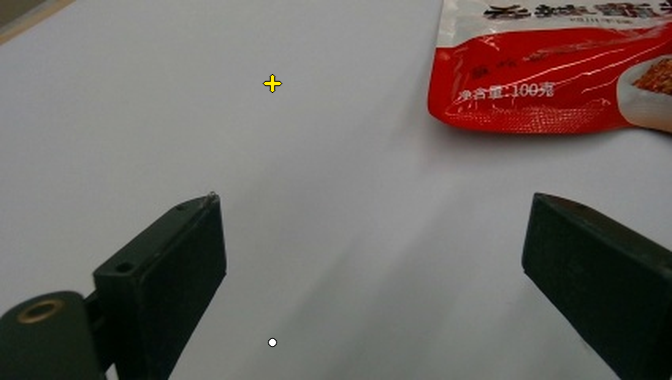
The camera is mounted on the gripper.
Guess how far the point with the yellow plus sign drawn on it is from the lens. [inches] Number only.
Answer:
8.2
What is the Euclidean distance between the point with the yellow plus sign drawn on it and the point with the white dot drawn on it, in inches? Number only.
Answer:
5.8
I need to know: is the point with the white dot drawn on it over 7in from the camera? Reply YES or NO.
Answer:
NO
